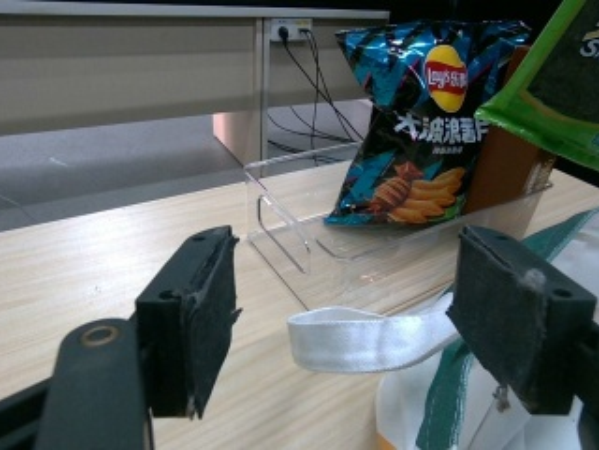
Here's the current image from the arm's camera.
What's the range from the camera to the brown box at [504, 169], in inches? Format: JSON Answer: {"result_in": 14.2}
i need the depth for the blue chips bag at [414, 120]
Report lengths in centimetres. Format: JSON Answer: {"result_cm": 34.7}
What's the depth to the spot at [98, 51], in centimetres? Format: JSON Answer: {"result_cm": 128.4}
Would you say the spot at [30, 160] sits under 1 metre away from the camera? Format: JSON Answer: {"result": false}
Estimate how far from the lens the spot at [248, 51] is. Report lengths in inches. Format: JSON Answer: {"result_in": 59.9}
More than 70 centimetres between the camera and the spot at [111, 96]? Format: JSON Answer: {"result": true}
